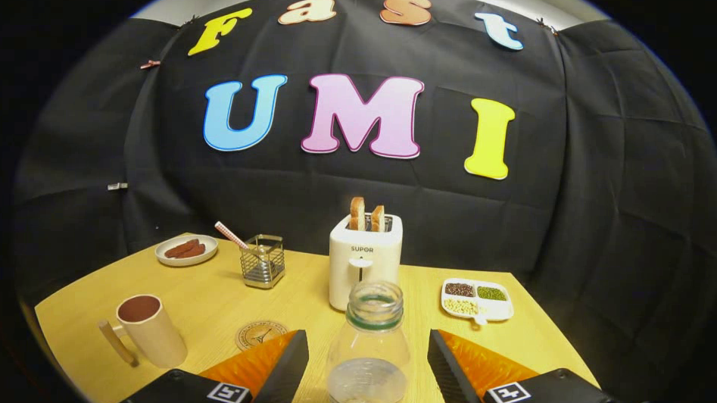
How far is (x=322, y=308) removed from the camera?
1.300ft

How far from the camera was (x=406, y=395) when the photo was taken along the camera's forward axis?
0.206 m

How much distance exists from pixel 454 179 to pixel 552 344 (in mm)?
577

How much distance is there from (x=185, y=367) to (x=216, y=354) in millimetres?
60

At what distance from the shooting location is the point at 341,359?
12.5 cm

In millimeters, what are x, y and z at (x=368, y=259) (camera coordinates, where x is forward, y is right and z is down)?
(383, 15, 105)

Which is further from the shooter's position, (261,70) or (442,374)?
(261,70)

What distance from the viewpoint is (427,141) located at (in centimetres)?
70.9

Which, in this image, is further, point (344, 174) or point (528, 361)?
point (344, 174)

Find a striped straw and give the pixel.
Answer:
(230,235)

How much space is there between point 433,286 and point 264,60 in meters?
1.005

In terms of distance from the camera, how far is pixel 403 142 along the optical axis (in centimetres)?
71.1

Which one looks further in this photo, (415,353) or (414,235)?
(414,235)

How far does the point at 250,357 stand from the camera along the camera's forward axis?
0.295ft

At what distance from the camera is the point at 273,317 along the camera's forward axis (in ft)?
1.170

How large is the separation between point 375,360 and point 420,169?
0.660m

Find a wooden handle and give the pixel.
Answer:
(118, 344)

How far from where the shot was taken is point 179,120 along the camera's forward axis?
30.43 inches

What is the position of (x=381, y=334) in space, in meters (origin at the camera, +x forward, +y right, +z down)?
(0.124, 0.013, 0.087)

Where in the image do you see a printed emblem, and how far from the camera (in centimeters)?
(260, 333), 29.9 centimeters
